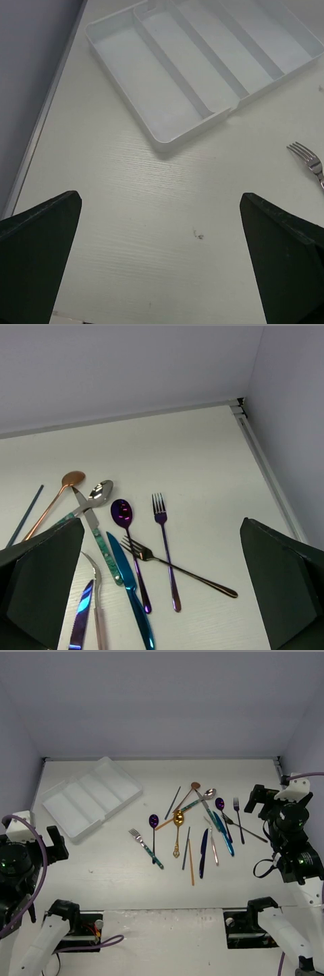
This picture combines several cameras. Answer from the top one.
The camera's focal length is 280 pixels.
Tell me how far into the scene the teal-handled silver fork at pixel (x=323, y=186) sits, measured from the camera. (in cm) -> I'd estimate 43.4 cm.
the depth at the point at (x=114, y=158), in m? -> I'd say 0.455 m.
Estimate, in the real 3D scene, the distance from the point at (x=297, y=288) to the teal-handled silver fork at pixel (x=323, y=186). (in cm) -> About 41.2 cm apart.
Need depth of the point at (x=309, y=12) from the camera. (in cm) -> Maybe 56.6 cm.
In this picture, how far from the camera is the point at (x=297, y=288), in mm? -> I'd estimate 83 mm.
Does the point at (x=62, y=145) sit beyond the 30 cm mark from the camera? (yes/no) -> Yes
